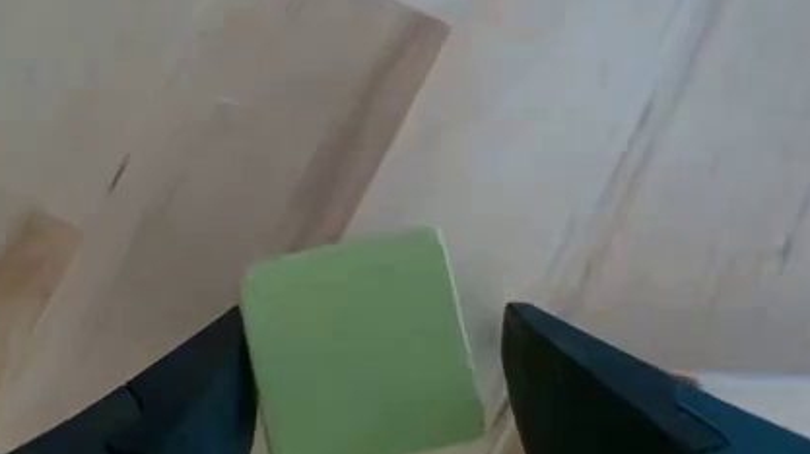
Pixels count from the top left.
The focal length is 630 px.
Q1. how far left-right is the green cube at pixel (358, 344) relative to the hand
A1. Left by 0.006 m.

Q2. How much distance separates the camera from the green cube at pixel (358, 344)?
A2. Approx. 0.088 m.

